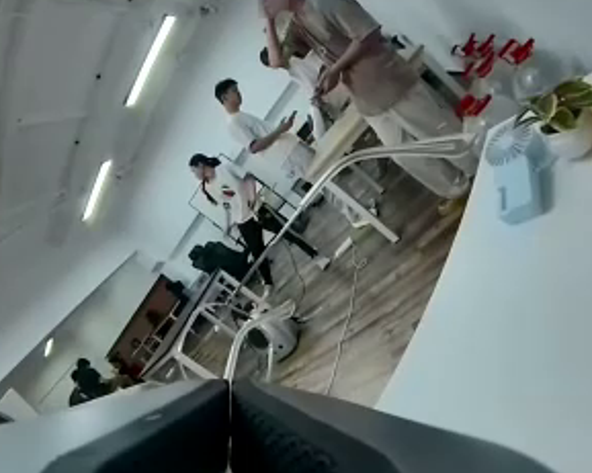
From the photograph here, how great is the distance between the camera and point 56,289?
4500mm

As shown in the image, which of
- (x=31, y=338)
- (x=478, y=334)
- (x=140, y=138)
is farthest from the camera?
(x=140, y=138)

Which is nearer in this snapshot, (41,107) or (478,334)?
(478,334)

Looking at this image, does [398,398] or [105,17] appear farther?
[105,17]

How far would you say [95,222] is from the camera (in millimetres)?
5194

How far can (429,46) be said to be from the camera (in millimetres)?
2906

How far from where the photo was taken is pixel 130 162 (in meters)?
5.323

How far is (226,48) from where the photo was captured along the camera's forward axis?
439.6cm

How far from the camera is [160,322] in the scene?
5.561 metres

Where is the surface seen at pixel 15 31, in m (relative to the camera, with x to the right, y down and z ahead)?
(-2.390, -1.869, 1.707)

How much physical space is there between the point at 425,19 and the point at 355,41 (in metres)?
1.585

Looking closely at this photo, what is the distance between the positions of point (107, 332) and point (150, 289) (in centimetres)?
128.6

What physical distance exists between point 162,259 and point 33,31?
4799 mm

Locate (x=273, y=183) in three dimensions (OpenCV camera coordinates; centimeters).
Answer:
(-38.2, -93.8, 540.6)

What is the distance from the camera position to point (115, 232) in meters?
5.438

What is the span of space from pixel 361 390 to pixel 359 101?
149.9 cm

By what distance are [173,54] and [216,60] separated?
0.727m

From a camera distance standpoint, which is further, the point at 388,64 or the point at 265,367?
the point at 265,367

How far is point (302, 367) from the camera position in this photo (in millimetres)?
2119

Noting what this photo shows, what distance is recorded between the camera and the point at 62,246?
4.902 m

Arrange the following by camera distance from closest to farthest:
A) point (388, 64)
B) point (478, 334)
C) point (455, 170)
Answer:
point (478, 334), point (388, 64), point (455, 170)

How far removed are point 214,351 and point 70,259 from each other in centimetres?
344.4

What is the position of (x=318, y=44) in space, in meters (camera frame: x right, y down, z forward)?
(0.149, -0.981, 1.456)
